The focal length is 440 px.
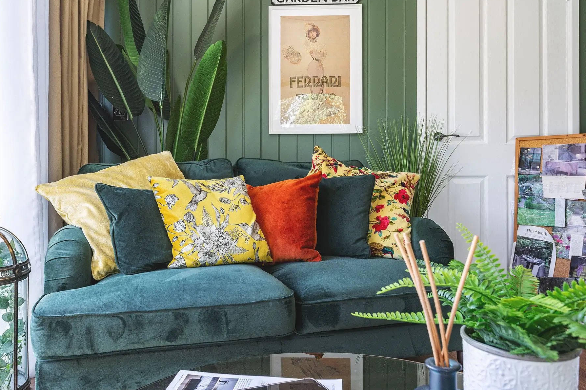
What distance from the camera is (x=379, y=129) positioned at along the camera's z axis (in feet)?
9.79

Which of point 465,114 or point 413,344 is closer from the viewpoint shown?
point 413,344

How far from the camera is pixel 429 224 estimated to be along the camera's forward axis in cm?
202

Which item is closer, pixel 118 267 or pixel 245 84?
pixel 118 267

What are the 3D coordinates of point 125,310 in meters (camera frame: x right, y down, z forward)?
(-0.53, 0.37, 1.37)

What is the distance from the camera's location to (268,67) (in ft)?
9.69

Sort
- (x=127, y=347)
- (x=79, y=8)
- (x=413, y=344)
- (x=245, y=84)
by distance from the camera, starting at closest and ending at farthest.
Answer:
(x=127, y=347), (x=413, y=344), (x=79, y=8), (x=245, y=84)

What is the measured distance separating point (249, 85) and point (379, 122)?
917mm

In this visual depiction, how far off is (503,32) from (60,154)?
9.30 feet

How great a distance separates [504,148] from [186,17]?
2313 millimetres

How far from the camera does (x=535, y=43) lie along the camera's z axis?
2.96m

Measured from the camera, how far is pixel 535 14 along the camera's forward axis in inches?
117

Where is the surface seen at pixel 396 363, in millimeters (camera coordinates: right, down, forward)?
(250, 408, 1057)

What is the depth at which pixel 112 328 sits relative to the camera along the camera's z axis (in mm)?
1355

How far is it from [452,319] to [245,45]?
106 inches

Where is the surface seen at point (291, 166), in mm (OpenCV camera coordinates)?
(-7, -156, 2419)

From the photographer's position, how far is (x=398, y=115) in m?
3.00

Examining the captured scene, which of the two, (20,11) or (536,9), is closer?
(20,11)

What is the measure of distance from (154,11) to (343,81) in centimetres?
134

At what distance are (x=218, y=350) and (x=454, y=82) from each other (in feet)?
7.88

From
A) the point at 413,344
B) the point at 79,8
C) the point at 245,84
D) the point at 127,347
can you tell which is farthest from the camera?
the point at 245,84

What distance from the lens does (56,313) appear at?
1338 millimetres

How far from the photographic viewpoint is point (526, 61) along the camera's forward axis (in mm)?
2963
